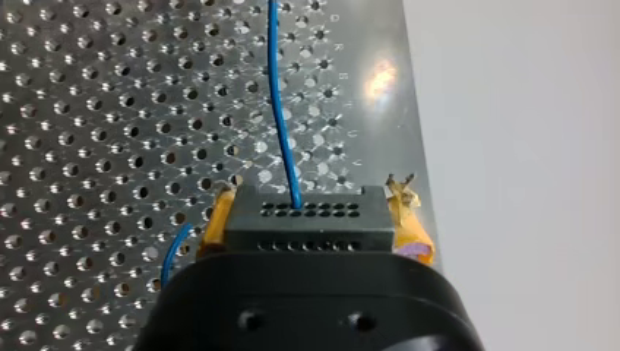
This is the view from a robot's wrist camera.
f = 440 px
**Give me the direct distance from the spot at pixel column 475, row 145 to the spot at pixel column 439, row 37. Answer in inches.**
Just about 3.4 in.

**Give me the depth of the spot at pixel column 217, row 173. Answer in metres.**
0.294 m.

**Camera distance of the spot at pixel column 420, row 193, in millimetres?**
I'd estimate 324 mm.

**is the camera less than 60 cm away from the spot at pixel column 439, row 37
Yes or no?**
yes

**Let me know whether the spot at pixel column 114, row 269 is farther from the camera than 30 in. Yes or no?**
no

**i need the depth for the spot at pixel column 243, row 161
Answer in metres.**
It's 0.297 m away.

